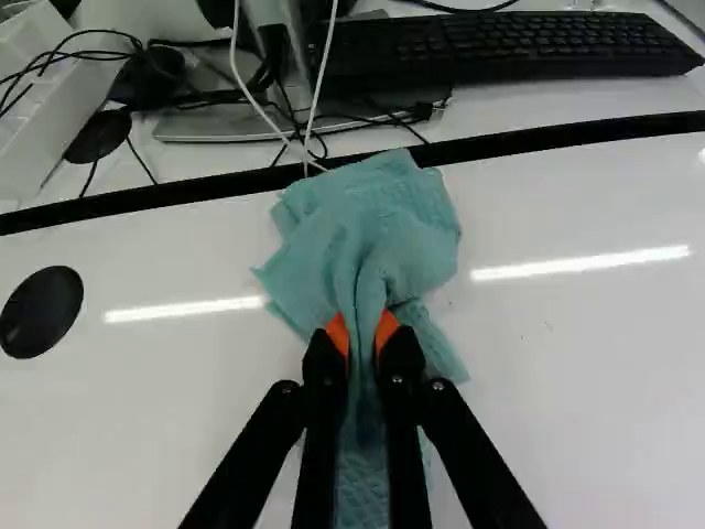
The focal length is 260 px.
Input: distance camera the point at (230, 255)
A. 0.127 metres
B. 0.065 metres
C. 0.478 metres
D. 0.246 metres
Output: D.
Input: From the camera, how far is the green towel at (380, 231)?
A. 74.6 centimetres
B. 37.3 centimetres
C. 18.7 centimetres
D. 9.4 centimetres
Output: C.
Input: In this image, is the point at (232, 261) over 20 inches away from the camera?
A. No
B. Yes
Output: A.
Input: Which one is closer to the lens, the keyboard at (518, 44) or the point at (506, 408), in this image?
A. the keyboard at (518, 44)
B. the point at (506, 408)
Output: B.
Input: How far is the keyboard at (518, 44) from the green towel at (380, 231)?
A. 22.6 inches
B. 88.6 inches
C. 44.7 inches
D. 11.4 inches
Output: D.
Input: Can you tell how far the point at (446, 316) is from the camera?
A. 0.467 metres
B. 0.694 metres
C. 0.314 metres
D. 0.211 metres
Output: D.
